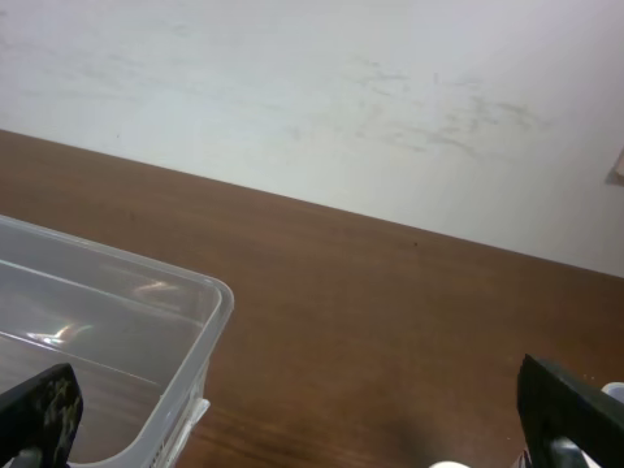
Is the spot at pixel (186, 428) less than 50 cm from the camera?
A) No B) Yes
B) Yes
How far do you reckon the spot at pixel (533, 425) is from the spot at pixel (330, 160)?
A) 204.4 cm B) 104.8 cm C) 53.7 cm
C) 53.7 cm
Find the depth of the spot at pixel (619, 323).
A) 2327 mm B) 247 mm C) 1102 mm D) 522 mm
D) 522 mm
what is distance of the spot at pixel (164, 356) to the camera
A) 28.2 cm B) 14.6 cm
A) 28.2 cm
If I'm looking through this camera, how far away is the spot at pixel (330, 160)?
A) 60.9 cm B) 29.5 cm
A) 60.9 cm
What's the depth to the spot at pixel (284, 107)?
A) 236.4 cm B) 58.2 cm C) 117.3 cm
B) 58.2 cm
